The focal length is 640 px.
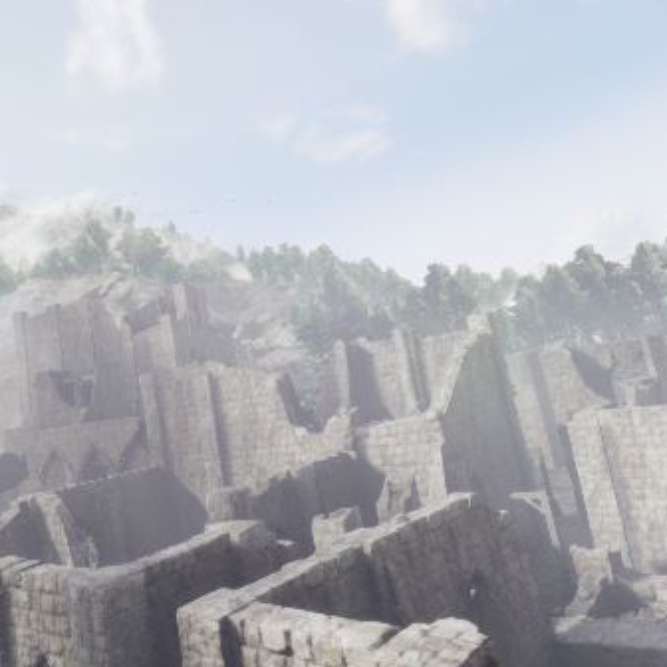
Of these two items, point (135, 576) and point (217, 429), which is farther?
point (217, 429)

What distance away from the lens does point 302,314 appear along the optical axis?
262 feet

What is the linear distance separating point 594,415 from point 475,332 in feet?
32.4

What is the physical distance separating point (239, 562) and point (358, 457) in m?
16.4

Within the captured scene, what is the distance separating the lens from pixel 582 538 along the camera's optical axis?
1560 inches

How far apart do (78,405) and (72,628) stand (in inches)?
1827

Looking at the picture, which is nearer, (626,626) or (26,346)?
(626,626)

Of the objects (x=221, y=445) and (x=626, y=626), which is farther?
(x=221, y=445)

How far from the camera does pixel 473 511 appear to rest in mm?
20922

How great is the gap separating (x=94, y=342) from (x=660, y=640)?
59657 mm

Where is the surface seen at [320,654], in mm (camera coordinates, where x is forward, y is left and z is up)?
(11181, 364, -5194)

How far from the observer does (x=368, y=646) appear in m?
10.6

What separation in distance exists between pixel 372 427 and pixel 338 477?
3.07 m

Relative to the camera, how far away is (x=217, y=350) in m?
78.4

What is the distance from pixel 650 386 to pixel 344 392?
17949 millimetres

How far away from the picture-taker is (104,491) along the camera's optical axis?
1468 inches

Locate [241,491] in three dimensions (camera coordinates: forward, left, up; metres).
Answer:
(26.16, 3.96, -6.33)

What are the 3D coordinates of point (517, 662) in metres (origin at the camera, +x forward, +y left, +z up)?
(19.16, -4.53, -8.60)

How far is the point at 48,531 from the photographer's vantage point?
3251 cm

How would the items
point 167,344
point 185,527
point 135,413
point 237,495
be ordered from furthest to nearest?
point 167,344 → point 135,413 → point 185,527 → point 237,495

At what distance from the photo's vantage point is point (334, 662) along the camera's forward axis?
36.1 ft

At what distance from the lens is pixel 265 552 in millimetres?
19123

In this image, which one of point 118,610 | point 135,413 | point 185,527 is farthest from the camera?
point 135,413
